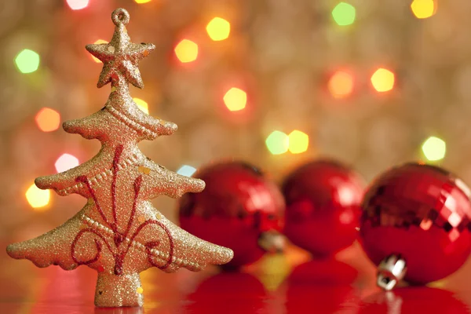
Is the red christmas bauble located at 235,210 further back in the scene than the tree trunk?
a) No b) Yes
b
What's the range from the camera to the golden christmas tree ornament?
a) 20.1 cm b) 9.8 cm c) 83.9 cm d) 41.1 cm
d
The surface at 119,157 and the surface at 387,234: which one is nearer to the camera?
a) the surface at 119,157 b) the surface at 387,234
a
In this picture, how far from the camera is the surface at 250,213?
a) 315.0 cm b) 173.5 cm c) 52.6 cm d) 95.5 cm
c
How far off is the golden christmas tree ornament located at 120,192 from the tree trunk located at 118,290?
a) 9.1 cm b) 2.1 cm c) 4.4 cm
c
